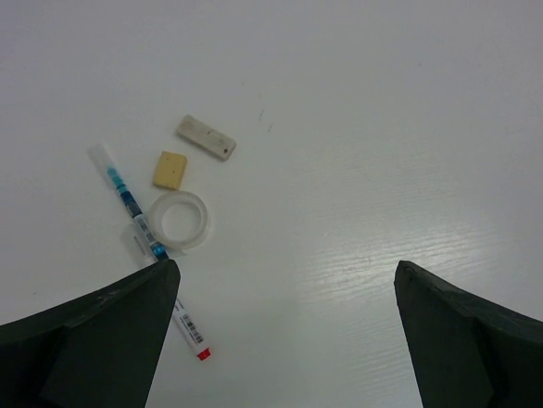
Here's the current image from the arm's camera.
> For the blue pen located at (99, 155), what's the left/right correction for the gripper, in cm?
left by 18
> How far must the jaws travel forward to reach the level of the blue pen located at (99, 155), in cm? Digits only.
18
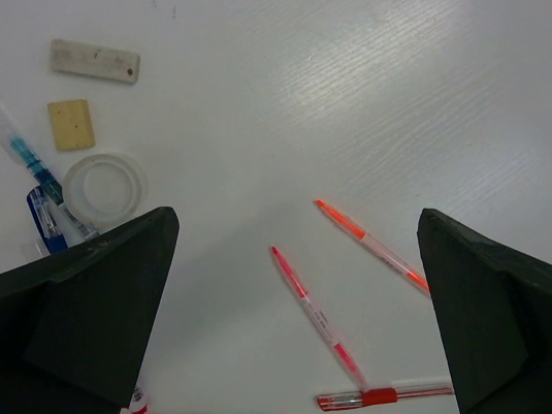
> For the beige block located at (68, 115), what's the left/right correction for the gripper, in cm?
left by 16
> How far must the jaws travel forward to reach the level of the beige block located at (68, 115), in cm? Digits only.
12
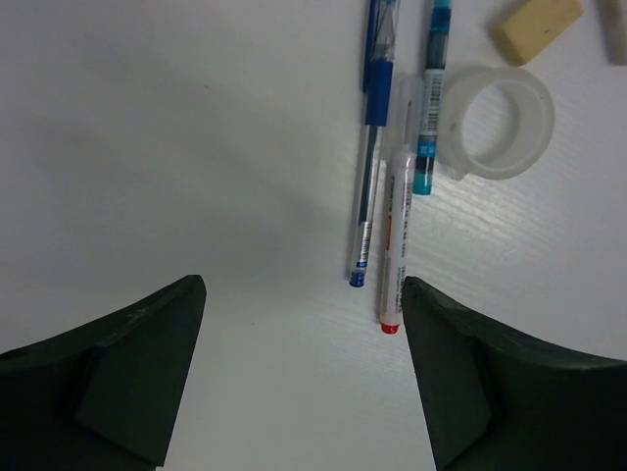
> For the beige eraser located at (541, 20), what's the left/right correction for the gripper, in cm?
right by 11
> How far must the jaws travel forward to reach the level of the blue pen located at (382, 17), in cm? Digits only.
11
